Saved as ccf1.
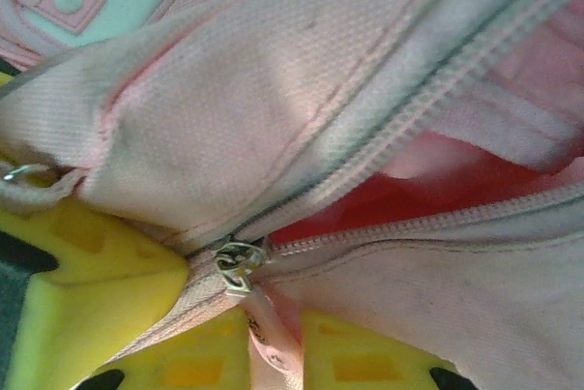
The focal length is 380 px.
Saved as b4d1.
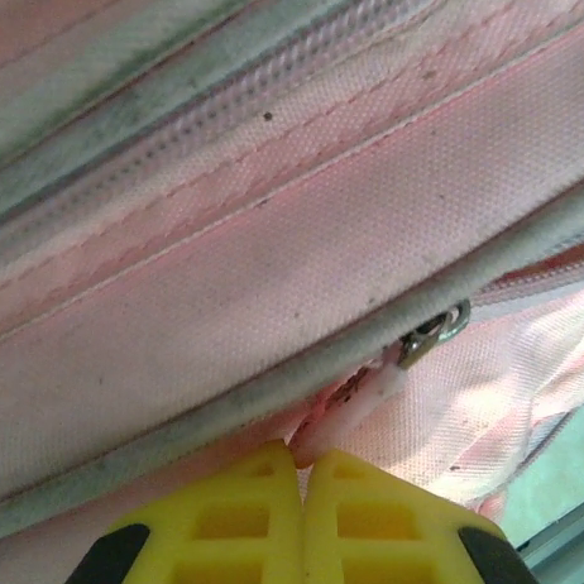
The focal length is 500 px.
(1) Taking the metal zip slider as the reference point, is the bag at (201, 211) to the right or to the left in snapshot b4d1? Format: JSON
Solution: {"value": "left"}
